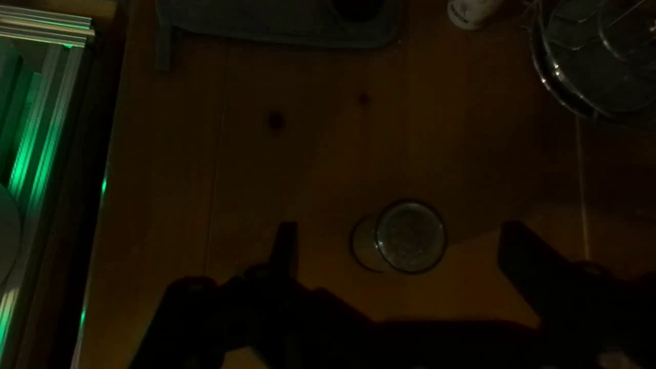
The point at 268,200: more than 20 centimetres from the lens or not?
yes
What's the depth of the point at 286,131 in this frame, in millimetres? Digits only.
301
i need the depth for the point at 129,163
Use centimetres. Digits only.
28.7
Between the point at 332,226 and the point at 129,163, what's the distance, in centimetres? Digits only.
16.2
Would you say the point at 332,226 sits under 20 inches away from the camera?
yes
